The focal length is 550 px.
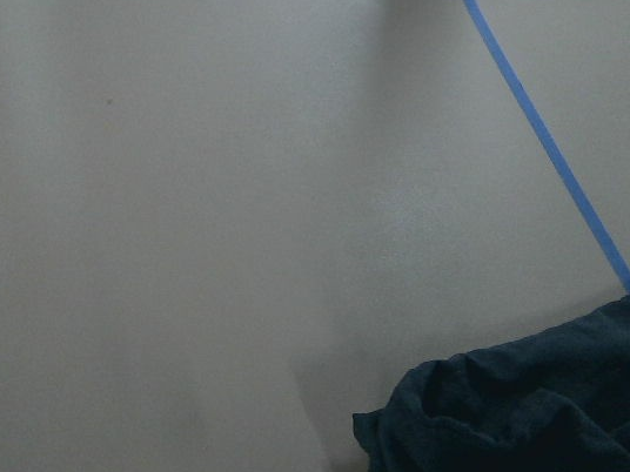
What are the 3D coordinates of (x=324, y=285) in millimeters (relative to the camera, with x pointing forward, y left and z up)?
(314, -6, -29)

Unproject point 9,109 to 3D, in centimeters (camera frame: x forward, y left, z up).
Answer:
(33.4, 19.1, 7.9)

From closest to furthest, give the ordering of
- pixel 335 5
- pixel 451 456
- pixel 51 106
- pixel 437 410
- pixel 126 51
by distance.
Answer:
pixel 451 456, pixel 437 410, pixel 51 106, pixel 126 51, pixel 335 5

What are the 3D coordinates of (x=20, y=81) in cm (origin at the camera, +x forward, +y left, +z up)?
(34.4, 19.0, 10.0)

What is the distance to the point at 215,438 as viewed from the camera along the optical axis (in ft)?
0.891

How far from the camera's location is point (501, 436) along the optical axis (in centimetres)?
26.9

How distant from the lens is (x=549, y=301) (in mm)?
329

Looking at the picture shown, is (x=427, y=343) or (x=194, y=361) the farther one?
(x=427, y=343)

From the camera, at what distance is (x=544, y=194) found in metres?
0.361

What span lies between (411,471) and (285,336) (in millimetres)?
92

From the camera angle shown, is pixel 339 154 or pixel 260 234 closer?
pixel 260 234

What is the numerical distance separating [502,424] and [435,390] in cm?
3.5

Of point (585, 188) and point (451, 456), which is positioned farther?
point (585, 188)

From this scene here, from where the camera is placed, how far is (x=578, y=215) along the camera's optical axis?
1.175 ft

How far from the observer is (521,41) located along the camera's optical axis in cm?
41.8

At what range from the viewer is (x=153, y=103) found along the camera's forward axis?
0.351 metres

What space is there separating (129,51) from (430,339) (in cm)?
27.1

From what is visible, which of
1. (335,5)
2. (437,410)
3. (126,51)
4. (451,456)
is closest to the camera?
(451,456)

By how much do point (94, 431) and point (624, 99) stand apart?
412 millimetres

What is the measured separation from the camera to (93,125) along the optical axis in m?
0.338

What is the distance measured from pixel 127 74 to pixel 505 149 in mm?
258

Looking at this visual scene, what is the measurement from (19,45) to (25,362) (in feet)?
0.704

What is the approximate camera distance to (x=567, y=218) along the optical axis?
1.167 feet
